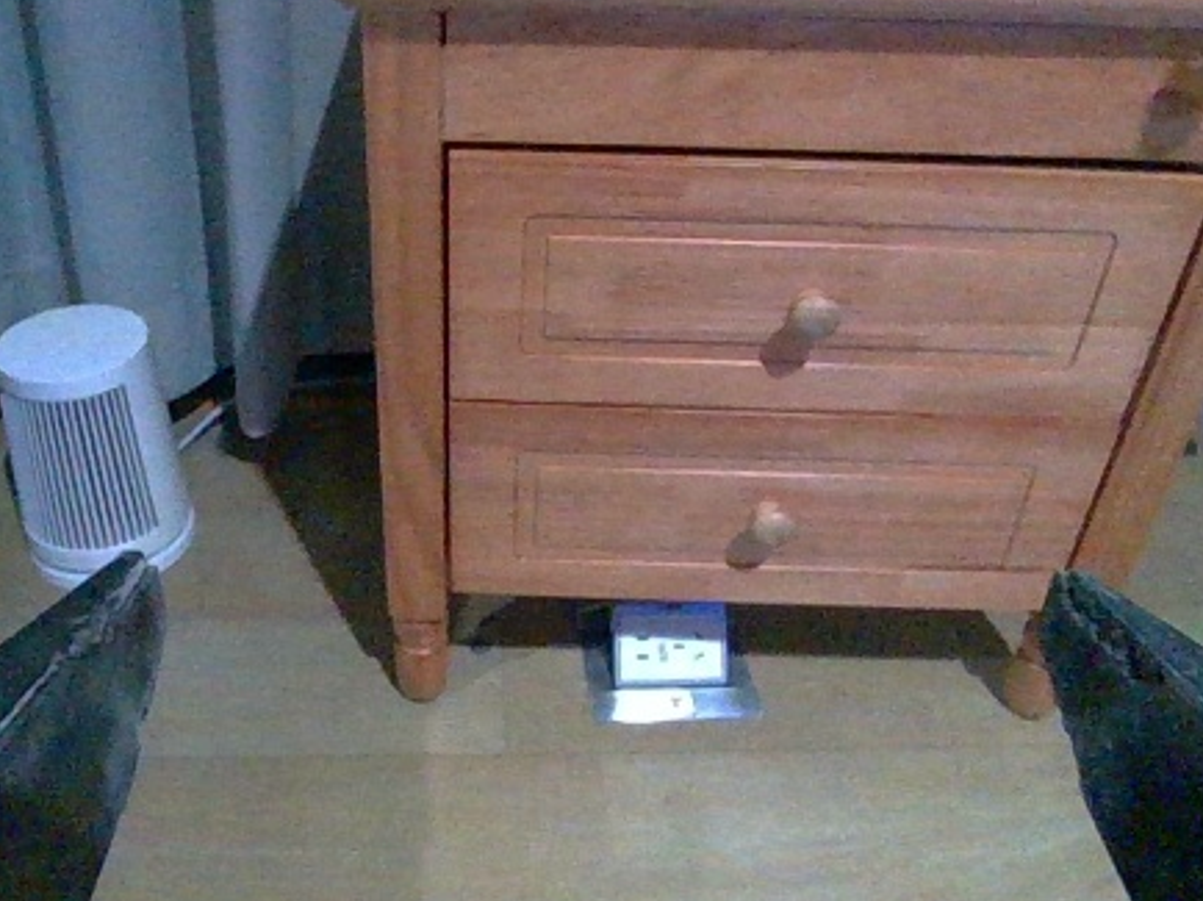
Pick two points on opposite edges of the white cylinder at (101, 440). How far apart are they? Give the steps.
Real size ≈ 11.6 cm
Edges: (11, 462), (170, 424)
Apparent size = √((170 − 11)² + (462 − 424)²) = 163 px
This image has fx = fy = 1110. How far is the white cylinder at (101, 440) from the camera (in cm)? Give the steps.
Distance from the camera = focal length × real size / apparent size = 1110 × 11.6 / 163 = 79.0 cm
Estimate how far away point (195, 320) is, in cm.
91.3
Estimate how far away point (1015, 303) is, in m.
0.57
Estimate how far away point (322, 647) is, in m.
0.80
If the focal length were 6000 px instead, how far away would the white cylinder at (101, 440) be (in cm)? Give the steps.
Distance from the camera = focal length × real size / apparent size = 6000 × 11.6 / 163 = 427.0 cm
